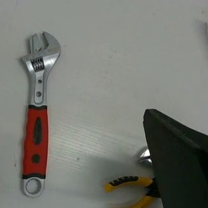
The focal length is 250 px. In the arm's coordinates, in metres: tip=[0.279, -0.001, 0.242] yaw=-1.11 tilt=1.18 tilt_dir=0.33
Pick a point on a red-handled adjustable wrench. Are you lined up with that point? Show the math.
Red-handled adjustable wrench: at (38, 128)
Spot straight below the gripper: (27, 140)
Offset right in the picture ≈ 0.015 m
Offset up in the picture ≈ 0.017 m
Picture right, in the arm's axes = (cos(yaw), sin(yaw)) = (cos(-1.11), sin(-1.11)) = (0.445, -0.896)
Picture up, in the arm's axes = (-sin(yaw), cos(yaw)) = (0.896, 0.445)
Move = offset right · picture right + offset up · picture up = 0.015 · (0.445, -0.896) + 0.017 · (0.896, 0.445) = (0.022, -0.006) m
Target = tip + move = (0.279, -0.001) + (0.022, -0.006) = (0.301, -0.007) m
Distance to move = √(0.022² + (-0.006)²) = 0.023 m
Lined up (within 0.02 m)? 0.023 ≥ 0.02, so no
